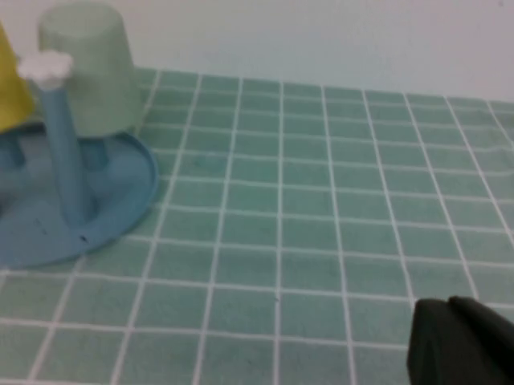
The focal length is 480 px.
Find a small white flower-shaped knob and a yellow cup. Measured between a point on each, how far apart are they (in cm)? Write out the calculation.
Small white flower-shaped knob: at (49, 68), depth ≈ 26.5 cm
Yellow cup: at (17, 103), depth ≈ 33.7 cm
Offset across the image ≈ 5.2 cm
Depth offset = 33.7 - 26.5 = 7.2 cm
Straight-line distance = √(offset across the image² + depth offset²) = √(5.2² + 7.2²) = 8.9 cm
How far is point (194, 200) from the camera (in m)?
0.38
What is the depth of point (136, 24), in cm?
48.7
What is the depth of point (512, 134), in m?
0.48
